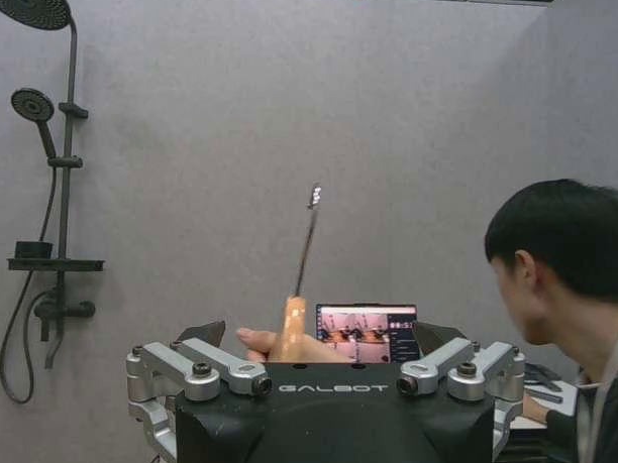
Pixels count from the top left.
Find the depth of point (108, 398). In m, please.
Maybe 1.139 metres.

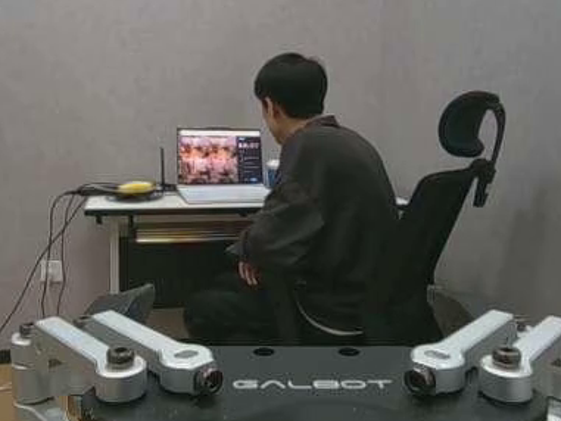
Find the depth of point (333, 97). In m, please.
Maybe 2.112 metres.

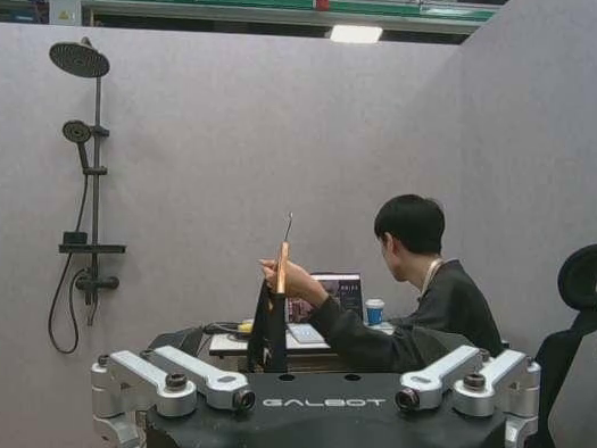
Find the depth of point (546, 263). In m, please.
Maybe 1.393 metres.

